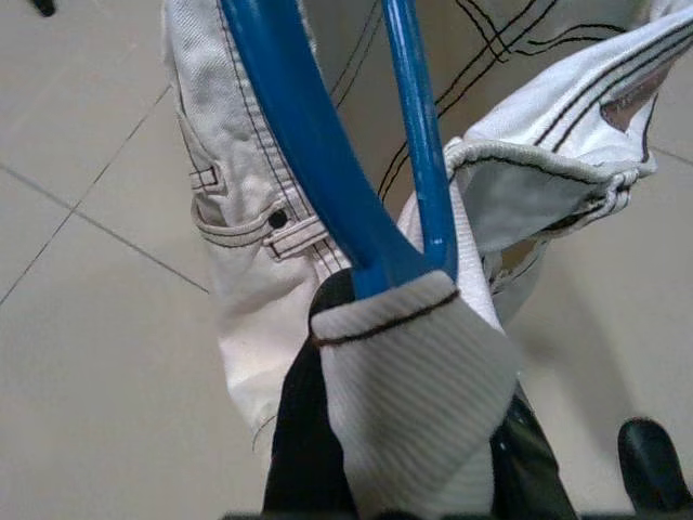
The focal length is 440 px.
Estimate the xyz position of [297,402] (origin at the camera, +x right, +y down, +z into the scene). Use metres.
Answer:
(-0.008, 0.022, 0.067)

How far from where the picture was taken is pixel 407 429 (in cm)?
6.1

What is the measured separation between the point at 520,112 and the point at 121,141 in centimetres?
85.0

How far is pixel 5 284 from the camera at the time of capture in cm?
72.9

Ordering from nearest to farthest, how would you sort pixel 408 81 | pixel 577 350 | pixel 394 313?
1. pixel 394 313
2. pixel 408 81
3. pixel 577 350

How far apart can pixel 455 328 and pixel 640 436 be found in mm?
690

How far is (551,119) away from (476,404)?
105 millimetres

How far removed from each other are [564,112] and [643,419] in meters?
0.64

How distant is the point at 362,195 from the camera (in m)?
0.06

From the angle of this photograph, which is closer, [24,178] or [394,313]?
[394,313]

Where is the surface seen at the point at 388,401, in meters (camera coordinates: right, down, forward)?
(0.005, 0.020, 0.061)

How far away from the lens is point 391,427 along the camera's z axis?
62 mm

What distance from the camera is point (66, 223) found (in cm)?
77.6

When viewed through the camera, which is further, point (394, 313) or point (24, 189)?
point (24, 189)

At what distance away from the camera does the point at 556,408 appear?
620 millimetres

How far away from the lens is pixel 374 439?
0.06m

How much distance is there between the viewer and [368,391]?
0.06m

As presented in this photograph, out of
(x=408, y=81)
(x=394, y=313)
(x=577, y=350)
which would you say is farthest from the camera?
(x=577, y=350)

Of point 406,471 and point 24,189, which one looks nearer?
point 406,471

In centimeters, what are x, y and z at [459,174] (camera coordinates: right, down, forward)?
(2.5, -2.0, 10.0)

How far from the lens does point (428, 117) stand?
78 millimetres

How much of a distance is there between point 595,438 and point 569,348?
0.12 metres
